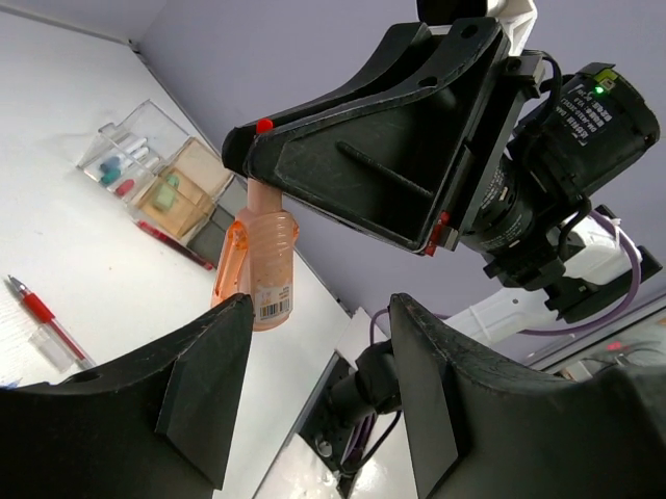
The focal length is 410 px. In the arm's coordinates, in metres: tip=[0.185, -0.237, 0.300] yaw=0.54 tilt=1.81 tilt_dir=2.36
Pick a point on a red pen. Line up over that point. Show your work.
Red pen: pixel (31, 300)
Where the gripper would land: (295, 318)
Gap right in the image ≈ -0.091 m
Gap up in the image ≈ 0.163 m
Image right, in the arm's axes = (cos(yaw), sin(yaw)) = (cos(0.54), sin(0.54)) = (0.858, 0.514)
Image up, in the arm's axes = (-sin(yaw), cos(yaw)) = (-0.514, 0.858)
Move = gap right * image right + gap up * image up = -0.091 * (0.858, 0.514) + 0.163 * (-0.514, 0.858) = (-0.162, 0.093) m
Goal = tip + move = (0.185, -0.237) + (-0.162, 0.093) = (0.023, -0.144) m
Length of the move = sqrt((-0.162)^2 + 0.093^2) = 0.187 m
Lined up before the move (within 0.02 m)? 0.187 >= 0.02, so no
